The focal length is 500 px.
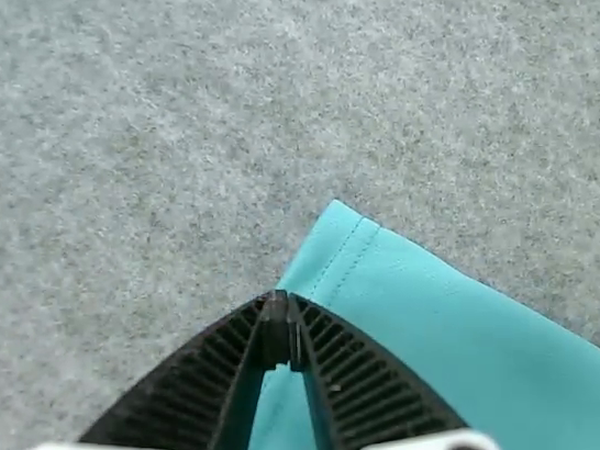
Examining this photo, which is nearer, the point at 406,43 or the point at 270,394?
the point at 270,394

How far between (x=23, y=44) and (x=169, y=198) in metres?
0.076

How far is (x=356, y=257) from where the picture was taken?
0.160 m

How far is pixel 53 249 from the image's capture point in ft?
0.525

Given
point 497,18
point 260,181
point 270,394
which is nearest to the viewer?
point 270,394

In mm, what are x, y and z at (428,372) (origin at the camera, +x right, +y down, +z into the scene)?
(39, 45, 154)

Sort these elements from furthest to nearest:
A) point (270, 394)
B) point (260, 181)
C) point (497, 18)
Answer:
point (497, 18), point (260, 181), point (270, 394)

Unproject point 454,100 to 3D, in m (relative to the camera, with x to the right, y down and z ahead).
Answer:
(0.059, -0.047, 0.189)

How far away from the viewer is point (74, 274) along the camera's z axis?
15.9 centimetres

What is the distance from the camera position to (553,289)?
0.176 meters

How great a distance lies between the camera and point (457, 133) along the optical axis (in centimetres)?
18.6

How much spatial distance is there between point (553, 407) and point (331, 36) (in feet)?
0.485

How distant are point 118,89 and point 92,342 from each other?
8.6 centimetres

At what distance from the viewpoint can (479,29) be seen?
198 millimetres

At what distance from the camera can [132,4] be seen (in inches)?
7.23

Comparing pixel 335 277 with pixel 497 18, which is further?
pixel 497 18

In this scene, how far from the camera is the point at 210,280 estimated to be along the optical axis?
16.3 cm

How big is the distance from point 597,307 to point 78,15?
0.211 meters

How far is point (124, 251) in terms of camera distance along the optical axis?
0.162 meters

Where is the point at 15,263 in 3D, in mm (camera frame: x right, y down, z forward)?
(-88, 12, 158)

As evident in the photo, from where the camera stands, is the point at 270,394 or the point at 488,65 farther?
the point at 488,65

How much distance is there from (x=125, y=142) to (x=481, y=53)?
0.453 feet
